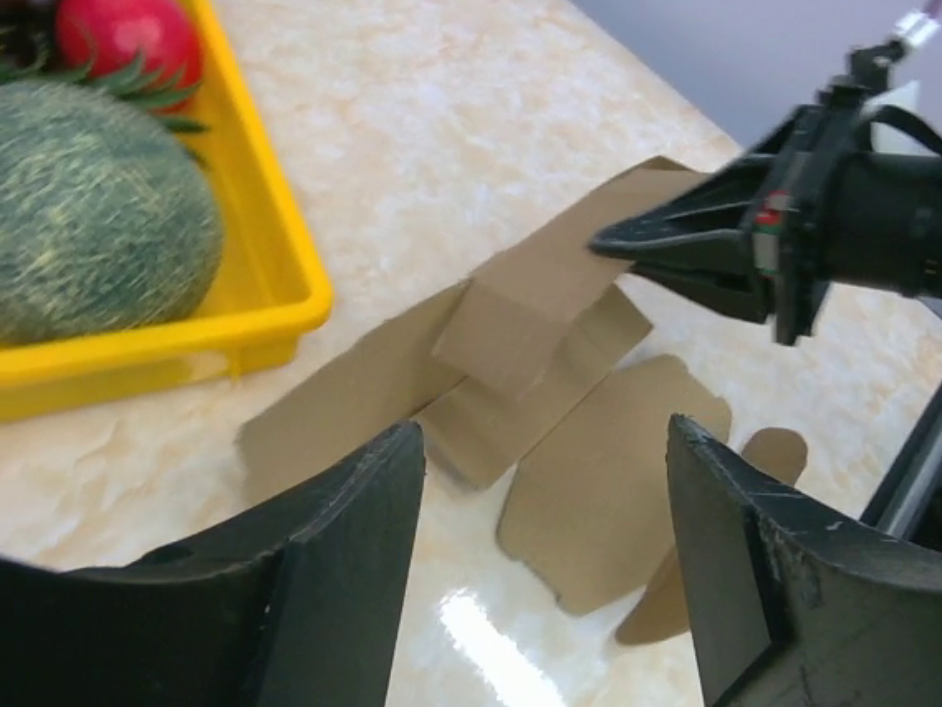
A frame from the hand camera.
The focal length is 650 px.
(1) Should the operator aim the camera further left or right to frame the green netted melon in the middle?
A. right
B. left
Solution: B. left
(2) Which side edge of the image is the green netted melon close to, right or left?
A. right
B. left
Solution: B. left
(3) Hit the yellow tray at (255, 274) sideways toward the nearest side edge of the frame. Which way is that, left or right?
A. right
B. left
Solution: B. left
(4) Should a rope on the yellow tray at (255, 274) be pulled leftwards to centre it in the frame?
A. no
B. yes
Solution: A. no
